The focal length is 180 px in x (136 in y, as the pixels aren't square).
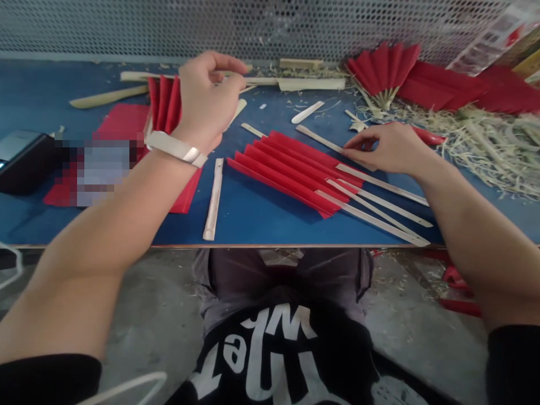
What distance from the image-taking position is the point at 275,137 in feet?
1.082

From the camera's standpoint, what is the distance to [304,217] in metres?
0.269

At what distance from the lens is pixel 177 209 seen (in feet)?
0.899

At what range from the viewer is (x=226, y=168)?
1.018 ft

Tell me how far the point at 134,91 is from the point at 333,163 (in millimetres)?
473

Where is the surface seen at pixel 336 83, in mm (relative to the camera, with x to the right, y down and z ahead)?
(161, -383, 432)

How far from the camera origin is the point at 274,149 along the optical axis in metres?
0.305

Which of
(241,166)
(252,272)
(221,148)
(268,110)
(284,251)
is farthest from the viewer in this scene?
(284,251)

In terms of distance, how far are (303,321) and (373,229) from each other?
316 millimetres

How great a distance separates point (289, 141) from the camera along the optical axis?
0.325 m

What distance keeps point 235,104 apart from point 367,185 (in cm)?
26.0

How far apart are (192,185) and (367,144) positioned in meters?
0.333

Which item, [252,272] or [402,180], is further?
[252,272]

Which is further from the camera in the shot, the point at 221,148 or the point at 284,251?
the point at 284,251

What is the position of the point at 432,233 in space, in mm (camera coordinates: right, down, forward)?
(260, 67, 280)

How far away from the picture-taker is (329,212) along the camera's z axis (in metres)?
0.268

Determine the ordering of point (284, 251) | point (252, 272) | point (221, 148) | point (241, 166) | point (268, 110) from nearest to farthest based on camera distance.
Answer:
point (241, 166)
point (221, 148)
point (268, 110)
point (252, 272)
point (284, 251)

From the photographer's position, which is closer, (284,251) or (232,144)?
(232,144)

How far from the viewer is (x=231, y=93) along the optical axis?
20.3 cm

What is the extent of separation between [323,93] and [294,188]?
34.6 centimetres

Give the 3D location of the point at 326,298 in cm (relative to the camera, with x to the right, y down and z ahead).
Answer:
(14.1, 32.0, 43.5)

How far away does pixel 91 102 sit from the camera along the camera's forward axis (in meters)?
0.371

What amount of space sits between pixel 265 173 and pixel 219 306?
1.453 feet
